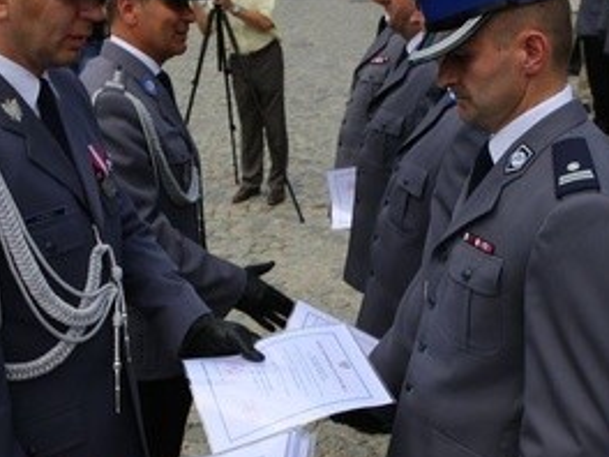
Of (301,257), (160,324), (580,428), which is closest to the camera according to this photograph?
(580,428)

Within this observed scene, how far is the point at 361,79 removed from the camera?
15.9 ft

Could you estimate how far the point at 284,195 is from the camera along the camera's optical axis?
28.3 feet

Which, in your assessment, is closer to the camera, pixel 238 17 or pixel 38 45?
pixel 38 45

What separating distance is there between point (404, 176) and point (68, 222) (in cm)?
157

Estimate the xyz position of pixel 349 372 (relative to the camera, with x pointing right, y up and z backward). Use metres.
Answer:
(0.11, -0.34, -2.28)

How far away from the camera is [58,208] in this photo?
2.26m

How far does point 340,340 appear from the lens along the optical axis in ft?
8.09

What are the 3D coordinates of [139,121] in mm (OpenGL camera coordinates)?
(-565, 365, -3350)

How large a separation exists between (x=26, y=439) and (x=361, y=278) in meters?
2.31

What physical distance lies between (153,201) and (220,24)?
192 inches

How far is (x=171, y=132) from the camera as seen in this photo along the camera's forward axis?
3469mm

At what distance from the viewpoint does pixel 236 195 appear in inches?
338

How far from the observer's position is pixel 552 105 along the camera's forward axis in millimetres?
2058

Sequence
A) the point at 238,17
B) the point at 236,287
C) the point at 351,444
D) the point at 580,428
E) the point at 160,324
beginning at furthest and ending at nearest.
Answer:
1. the point at 238,17
2. the point at 351,444
3. the point at 236,287
4. the point at 160,324
5. the point at 580,428

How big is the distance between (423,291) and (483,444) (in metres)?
0.47

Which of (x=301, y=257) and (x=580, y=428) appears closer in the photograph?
(x=580, y=428)

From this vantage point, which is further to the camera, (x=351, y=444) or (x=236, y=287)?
(x=351, y=444)

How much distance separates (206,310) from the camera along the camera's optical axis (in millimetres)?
2689

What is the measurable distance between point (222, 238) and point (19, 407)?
5.34 metres

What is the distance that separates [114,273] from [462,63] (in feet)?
3.22

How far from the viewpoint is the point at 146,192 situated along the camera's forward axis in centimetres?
330

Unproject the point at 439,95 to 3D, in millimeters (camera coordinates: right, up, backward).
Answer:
(551, 539, -3979)
